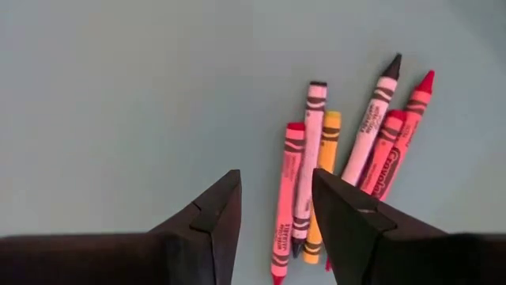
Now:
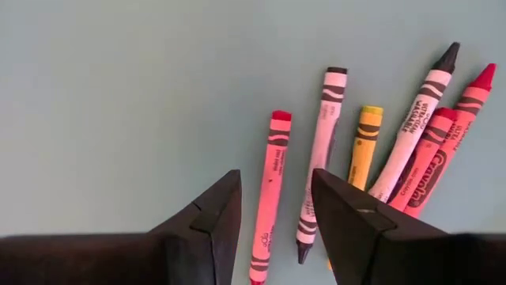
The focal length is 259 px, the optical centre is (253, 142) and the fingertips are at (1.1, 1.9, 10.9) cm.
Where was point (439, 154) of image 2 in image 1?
[393, 151]
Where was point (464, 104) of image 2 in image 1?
[411, 106]
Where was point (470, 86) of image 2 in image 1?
[415, 90]
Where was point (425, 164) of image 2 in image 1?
[382, 160]
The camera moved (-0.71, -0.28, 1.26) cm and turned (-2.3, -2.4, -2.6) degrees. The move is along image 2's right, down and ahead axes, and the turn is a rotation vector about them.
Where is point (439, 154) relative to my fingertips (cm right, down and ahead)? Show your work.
Same point in image 1: (393, 151)
Lens distortion: small
With the camera's turn undone = (393, 151) rotated by (2.3, 2.4, 2.6) degrees = (407, 147)
Shift in x = 407 - 439 = -32 px
Pixels from centre = 407 - 253 = 154 px
Depth = (focal length × move right - pixels from centre × move ahead) / shift = (259 × (-0.71) - 154 × 1.26) / (-32) = (-183.89 - 194.04) / (-32) = -377.93 / (-32) = 11.8 cm
Right of the camera = (x - centre x) × depth / focal length = (439 - 253) × 11.8 / 259 = 8.5 cm
Down from the camera = (y - centre y) × depth / focal length = (154 - 142) × 11.8 / 259 = 0.5 cm
From the fingertips = (right, down, depth) - fingertips = (8.5, 0.5, 11.8) - (1.1, 1.9, 10.9) = (7.4, -1.4, 0.9) cm
Would the fingertips close on that exact spot? no
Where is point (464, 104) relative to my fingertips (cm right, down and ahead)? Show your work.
Same point in image 1: (411, 106)
Lens distortion: small
With the camera's turn undone = (411, 106) rotated by (2.3, 2.4, 2.6) degrees = (429, 102)
Shift in x = 429 - 464 = -35 px
Pixels from centre = 429 - 253 = 176 px
Depth = (focal length × move right - pixels from centre × move ahead) / shift = (259 × (-0.71) - 176 × 1.26) / (-35) = (-183.89 - 221.76) / (-35) = -405.65 / (-35) = 11.6 cm
Right of the camera = (x - centre x) × depth / focal length = (464 - 253) × 11.6 / 259 = 9.5 cm
Down from the camera = (y - centre y) × depth / focal length = (104 - 142) × 11.6 / 259 = -1.7 cm
From the fingertips = (right, down, depth) - fingertips = (9.5, -1.7, 11.6) - (1.1, 1.9, 10.9) = (8.4, -3.6, 0.7) cm
Would the fingertips close on that exact spot? no
